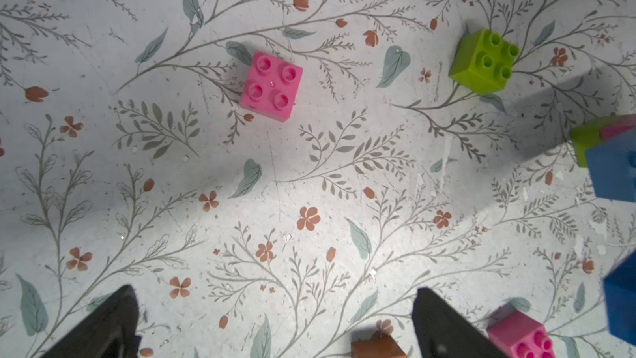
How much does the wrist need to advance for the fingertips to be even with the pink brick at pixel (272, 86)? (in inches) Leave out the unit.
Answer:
3.9
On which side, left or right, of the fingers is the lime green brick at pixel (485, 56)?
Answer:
right
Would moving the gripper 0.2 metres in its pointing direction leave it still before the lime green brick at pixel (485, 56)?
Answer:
Nope
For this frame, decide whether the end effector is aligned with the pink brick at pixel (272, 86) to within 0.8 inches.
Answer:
Nope
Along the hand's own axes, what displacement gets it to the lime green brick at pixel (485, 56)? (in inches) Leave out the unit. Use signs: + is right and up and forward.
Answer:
(5.5, 2.4, 5.1)
